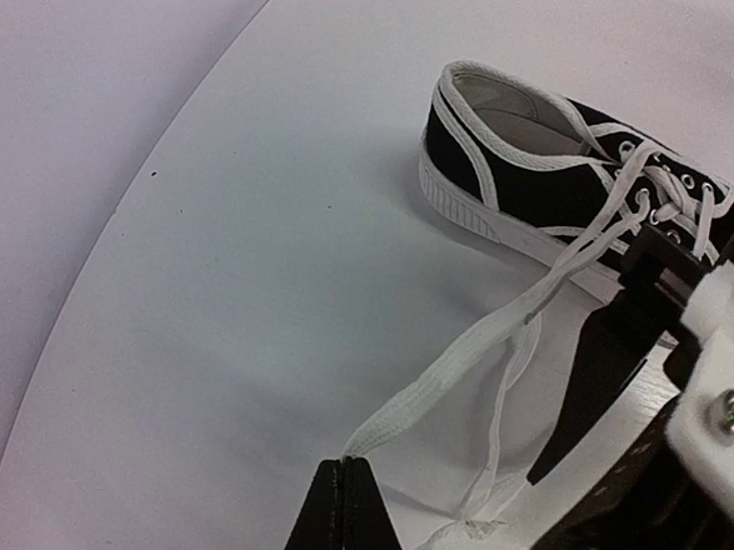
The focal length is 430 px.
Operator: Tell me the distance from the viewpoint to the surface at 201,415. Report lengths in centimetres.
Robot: 25.8 cm.
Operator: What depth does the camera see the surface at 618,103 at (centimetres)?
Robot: 25.9 cm.
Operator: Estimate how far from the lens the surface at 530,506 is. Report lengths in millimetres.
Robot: 191 mm.
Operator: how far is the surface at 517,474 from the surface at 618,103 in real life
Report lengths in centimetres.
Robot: 25.9 cm.
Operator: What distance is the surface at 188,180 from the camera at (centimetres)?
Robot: 33.8 cm.
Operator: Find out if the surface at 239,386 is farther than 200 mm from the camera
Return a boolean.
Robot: True
